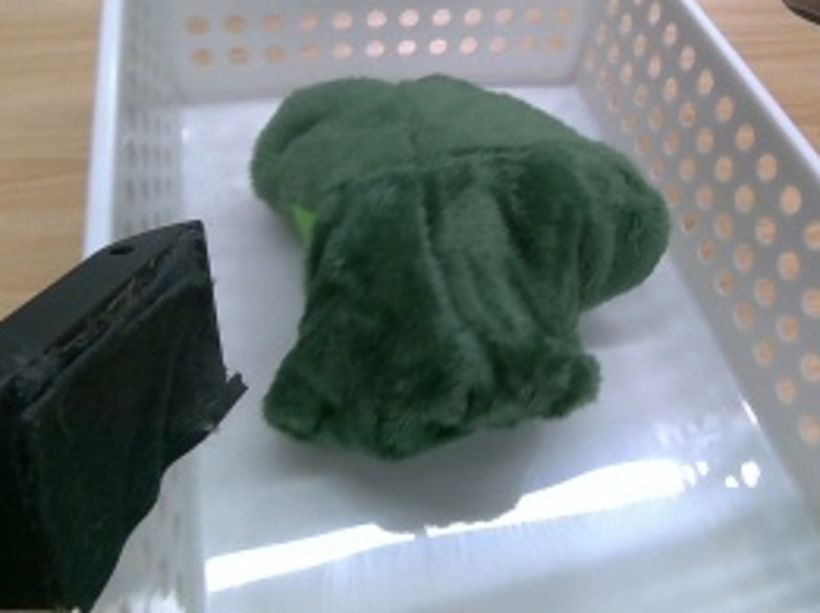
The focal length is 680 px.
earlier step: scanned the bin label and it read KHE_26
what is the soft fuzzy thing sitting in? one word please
basket
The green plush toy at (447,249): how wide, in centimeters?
11.6 cm
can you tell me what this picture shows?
a dark green plush toy lies in a white plastic basket with holes in its sides, with a black gripper finger at the left.
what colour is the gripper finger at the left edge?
black
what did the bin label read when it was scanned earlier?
the bin label read KHE_26.
